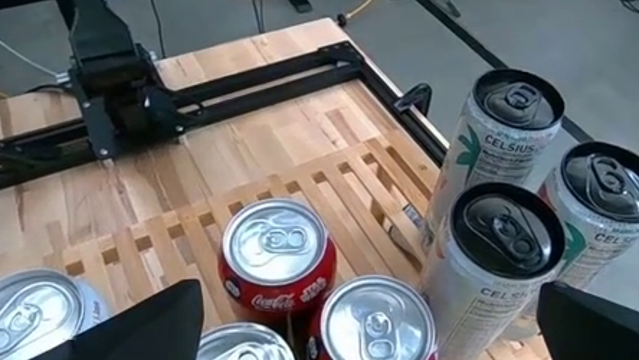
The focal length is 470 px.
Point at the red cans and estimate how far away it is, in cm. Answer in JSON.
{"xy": [279, 261], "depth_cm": 23.9}
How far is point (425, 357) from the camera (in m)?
0.21
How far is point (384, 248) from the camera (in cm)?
39.3
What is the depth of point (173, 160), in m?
0.66
